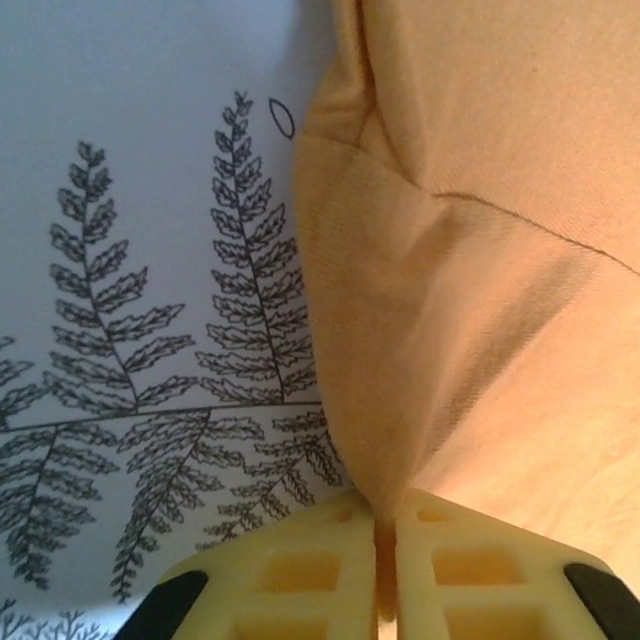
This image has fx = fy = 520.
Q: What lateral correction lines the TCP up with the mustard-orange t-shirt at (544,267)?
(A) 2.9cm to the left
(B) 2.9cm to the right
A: B
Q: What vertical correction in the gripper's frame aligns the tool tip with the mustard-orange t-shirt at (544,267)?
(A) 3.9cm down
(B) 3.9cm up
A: B
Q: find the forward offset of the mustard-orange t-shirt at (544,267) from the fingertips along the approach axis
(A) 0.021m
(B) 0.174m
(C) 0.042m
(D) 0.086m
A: A
